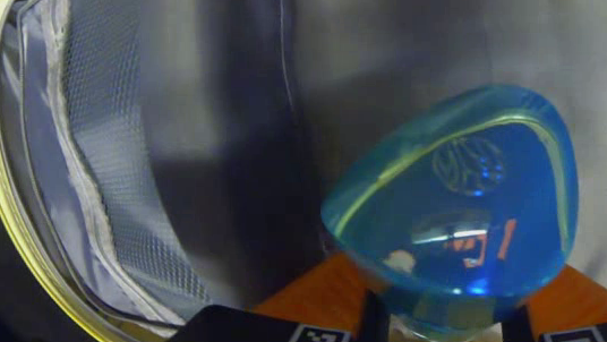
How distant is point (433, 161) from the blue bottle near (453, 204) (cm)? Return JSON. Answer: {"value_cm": 1.5}
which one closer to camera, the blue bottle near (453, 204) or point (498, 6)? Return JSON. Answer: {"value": "blue bottle near (453, 204)"}
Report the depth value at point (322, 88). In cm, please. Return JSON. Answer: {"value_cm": 13.5}
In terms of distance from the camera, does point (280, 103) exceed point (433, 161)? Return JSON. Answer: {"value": true}
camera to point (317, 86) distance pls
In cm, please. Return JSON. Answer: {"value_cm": 13.5}
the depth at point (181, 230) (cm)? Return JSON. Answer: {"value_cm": 11.5}
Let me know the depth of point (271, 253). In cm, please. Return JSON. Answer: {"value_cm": 12.3}
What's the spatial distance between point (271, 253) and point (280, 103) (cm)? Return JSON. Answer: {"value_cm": 5.9}
